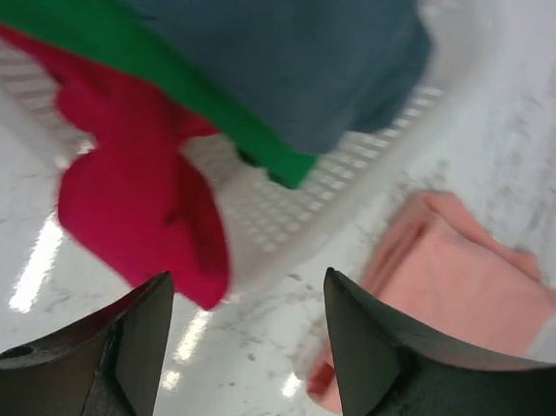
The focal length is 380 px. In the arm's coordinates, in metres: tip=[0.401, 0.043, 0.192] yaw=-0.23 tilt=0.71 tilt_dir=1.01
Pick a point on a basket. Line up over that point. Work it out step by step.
Basket: pixel (277, 226)
Going straight down, the gripper lands at: (211, 236)
Gap right in the image ≈ 0.063 m
Gap up in the image ≈ -0.009 m (as if seen from straight overhead; perspective puts the point's pixel above the landing spot)
Image right, in the arm's axes = (cos(yaw), sin(yaw)) = (cos(-0.23), sin(-0.23)) = (0.974, -0.228)
Image up, in the arm's axes = (-sin(yaw), cos(yaw)) = (0.228, 0.974)
Move = gap right × image right + gap up × image up = 0.063 × (0.974, -0.228) + (-0.009) × (0.228, 0.974) = (0.059, -0.023) m
New position = tip + move = (0.401, 0.043) + (0.059, -0.023) = (0.460, 0.020) m
Length of the move = √(0.059² + (-0.023)²) = 0.063 m
Lined up already (within 0.02 m)? 0.063 ≥ 0.02, so no
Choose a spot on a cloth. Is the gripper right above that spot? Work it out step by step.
Cloth: pixel (436, 268)
Going straight down, the gripper lands at: (211, 236)
Gap right in the image ≈ 0.231 m
Gap up in the image ≈ -0.063 m
Image right, in the arm's axes = (cos(yaw), sin(yaw)) = (cos(-0.23), sin(-0.23)) = (0.974, -0.228)
Image up, in the arm's axes = (-sin(yaw), cos(yaw)) = (0.228, 0.974)
Move = gap right × image right + gap up × image up = 0.231 × (0.974, -0.228) + (-0.063) × (0.228, 0.974) = (0.211, -0.114) m
New position = tip + move = (0.401, 0.043) + (0.211, -0.114) = (0.612, -0.071) m
Length of the move = √(0.211² + (-0.114)²) = 0.240 m
Lined up (within 0.02 m)? 0.240 ≥ 0.02, so no
